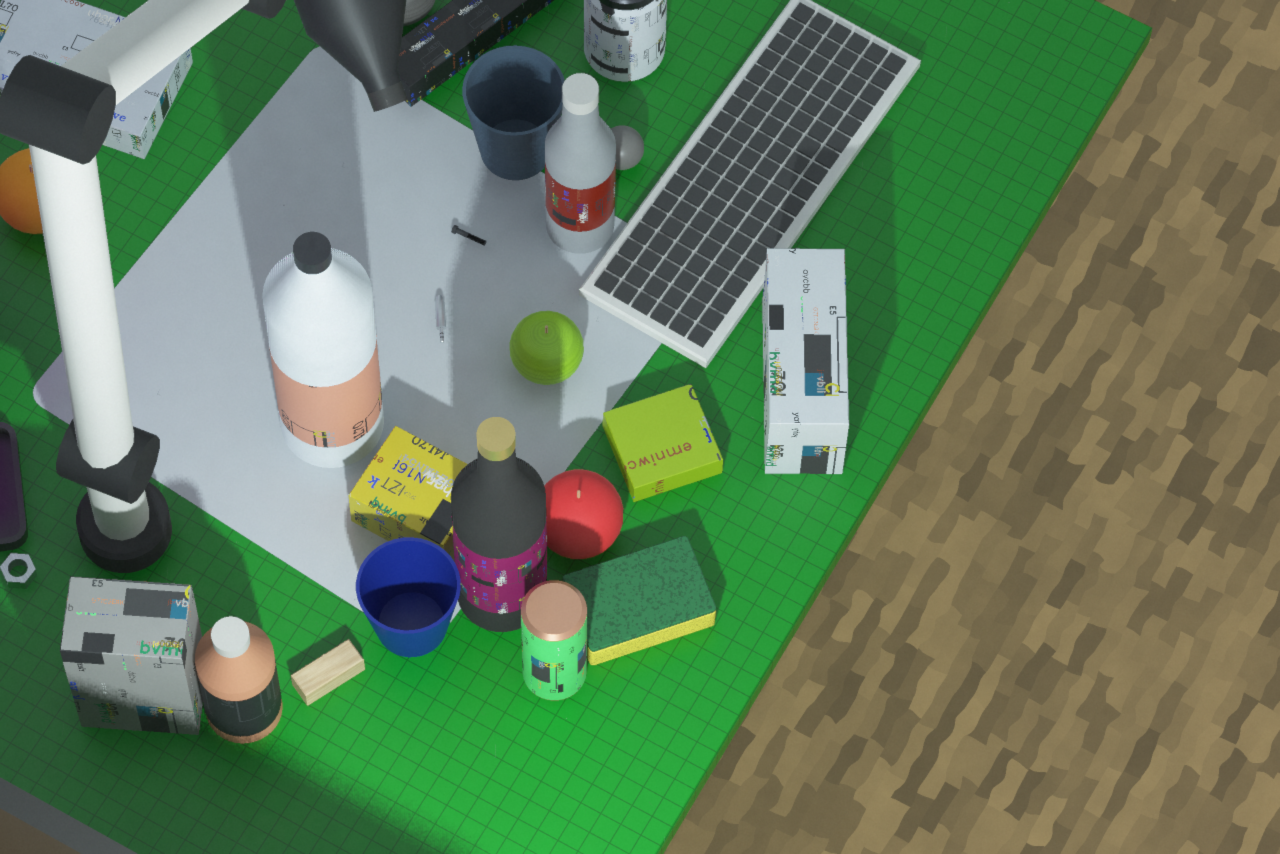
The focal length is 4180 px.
The plug near (440, 316) is at a depth of 12 ft.
The bottle near (238, 680) is at a depth of 11 ft.
The spot at pixel (282, 182) is at a depth of 12 ft.
The spot at pixel (24, 189) is at a depth of 12 ft.
The spot at pixel (655, 248) is at a depth of 12 ft.
